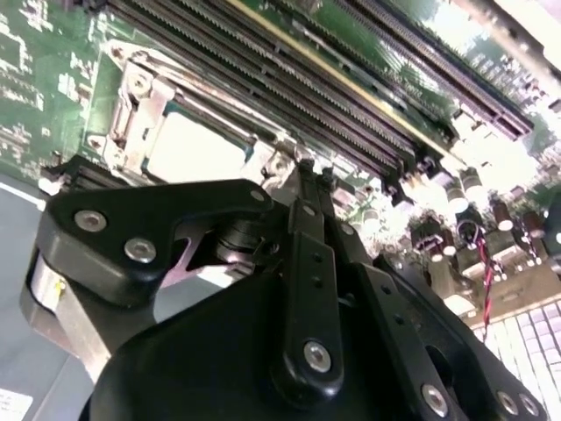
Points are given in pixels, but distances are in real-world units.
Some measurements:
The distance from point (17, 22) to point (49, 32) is 1.3 centimeters.
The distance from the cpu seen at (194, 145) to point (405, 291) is 10.8 centimeters.
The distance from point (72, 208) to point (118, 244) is 1.4 centimeters.
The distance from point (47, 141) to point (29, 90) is 3.0 centimeters.
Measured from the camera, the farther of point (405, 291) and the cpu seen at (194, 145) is the cpu seen at (194, 145).
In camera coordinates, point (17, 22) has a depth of 13.8 centimeters.
